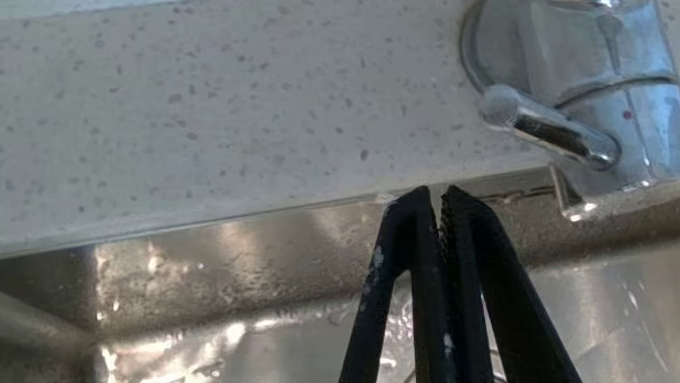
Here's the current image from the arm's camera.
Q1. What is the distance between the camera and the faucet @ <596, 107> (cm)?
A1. 21.6 cm.

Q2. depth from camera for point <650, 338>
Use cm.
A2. 46.1 cm.

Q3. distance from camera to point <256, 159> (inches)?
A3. 11.1 in.

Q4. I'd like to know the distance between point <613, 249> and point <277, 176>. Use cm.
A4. 28.0 cm.

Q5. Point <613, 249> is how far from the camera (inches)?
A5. 18.3 in.

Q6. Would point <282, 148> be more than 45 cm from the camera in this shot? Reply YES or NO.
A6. NO.

